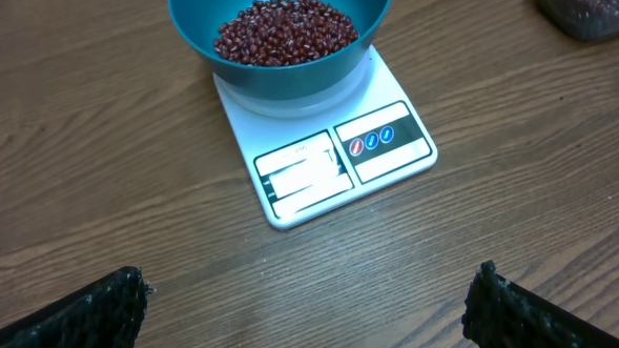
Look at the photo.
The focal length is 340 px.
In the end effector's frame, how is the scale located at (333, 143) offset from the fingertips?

right 1.8 centimetres / down 3.7 centimetres / forward 19.6 centimetres

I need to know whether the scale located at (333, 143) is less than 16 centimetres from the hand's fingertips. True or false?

false

